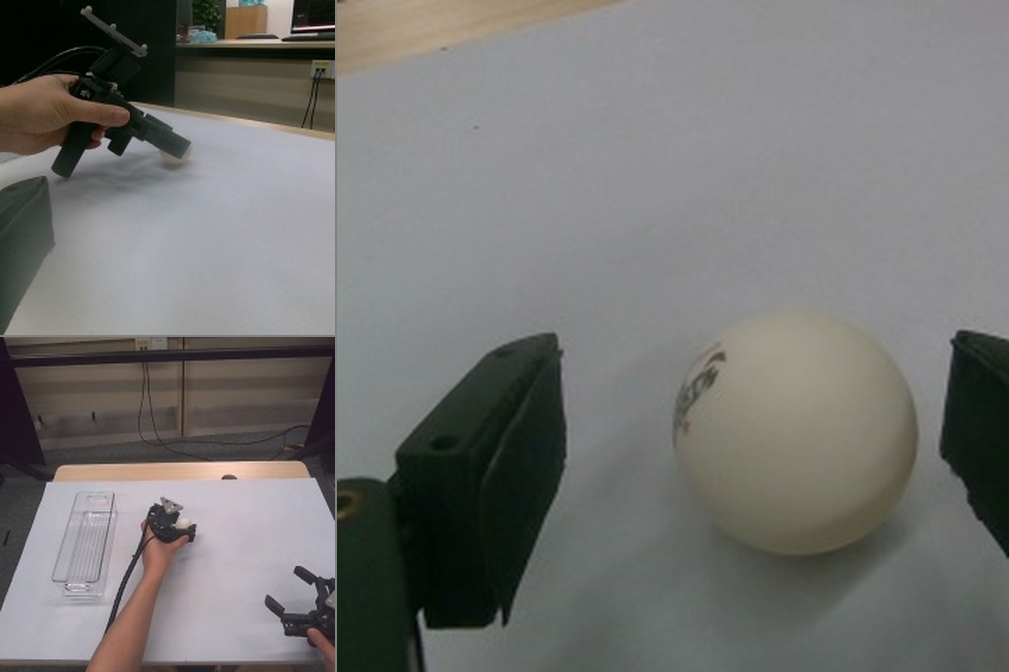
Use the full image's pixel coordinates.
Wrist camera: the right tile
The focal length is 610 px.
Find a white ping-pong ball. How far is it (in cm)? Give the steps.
Position in the image: (795, 426)
Endpoints: (739, 322), (857, 542)
Span in pixels = √((857 − 739)² + (542 − 322)²) = 250 px
True span ≈ 3.3 cm
Distance from the camera = focal length × true span ÷ span in pixels = 610 × 3.3 ÷ 250 = 8.1 cm
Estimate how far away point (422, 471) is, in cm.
6.3
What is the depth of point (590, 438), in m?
0.122
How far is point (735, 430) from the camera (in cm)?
7.6
